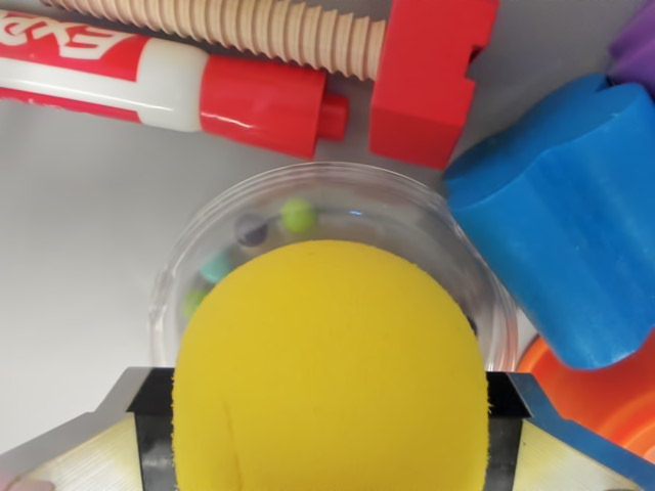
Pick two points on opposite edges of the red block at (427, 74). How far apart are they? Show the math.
Actual size ~ 1.6 cm
Endpoints: (381, 64), (474, 86)
Size in pixels = sqrt((474 - 381)**2 + (86 - 64)**2) = 96 px
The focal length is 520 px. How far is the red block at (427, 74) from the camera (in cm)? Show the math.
Depth = focal length * actual size / size in pixels = 520 * 1.6 / 96 = 8.7 cm
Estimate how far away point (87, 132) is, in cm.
11.9
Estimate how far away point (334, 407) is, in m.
0.072
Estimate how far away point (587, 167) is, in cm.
8.8
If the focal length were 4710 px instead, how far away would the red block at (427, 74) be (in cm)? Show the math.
Depth = focal length * actual size / size in pixels = 4710 * 1.6 / 96 = 78.5 cm
